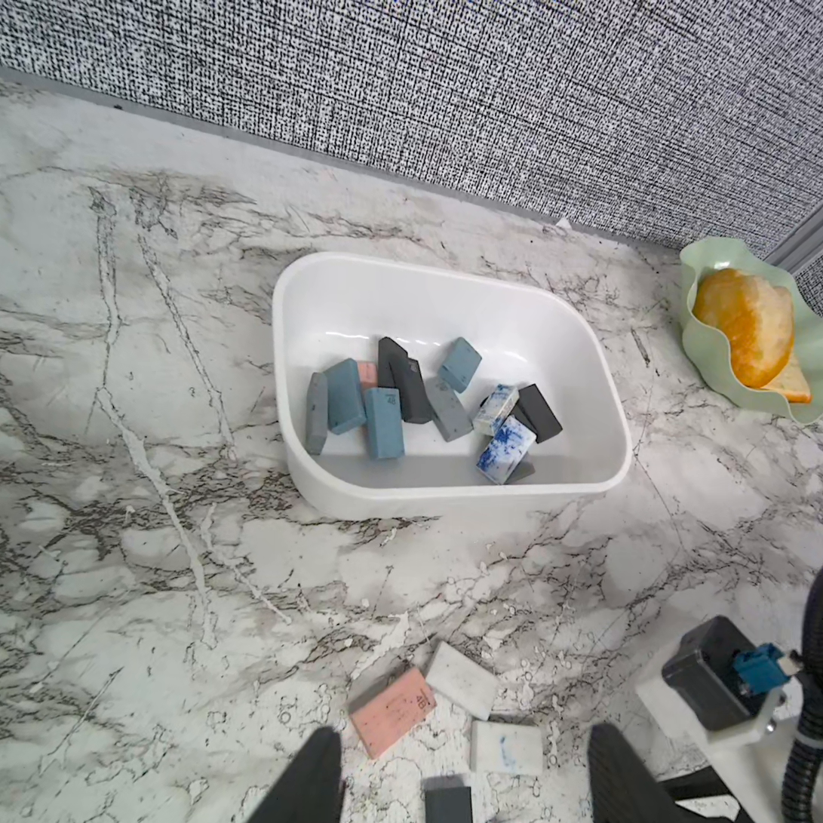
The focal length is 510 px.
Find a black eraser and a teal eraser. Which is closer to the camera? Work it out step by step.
Black eraser: at (449, 803), depth ≈ 26.9 cm
Teal eraser: at (343, 375), depth ≈ 33.6 cm
Compare the depths: 26.9 < 33.6
Answer: black eraser
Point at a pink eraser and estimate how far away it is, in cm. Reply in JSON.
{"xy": [398, 708], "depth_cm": 27.7}
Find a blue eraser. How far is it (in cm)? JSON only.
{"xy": [383, 400], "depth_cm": 33.4}
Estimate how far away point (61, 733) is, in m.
0.224
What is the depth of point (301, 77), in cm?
42.2
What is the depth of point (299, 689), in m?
0.269
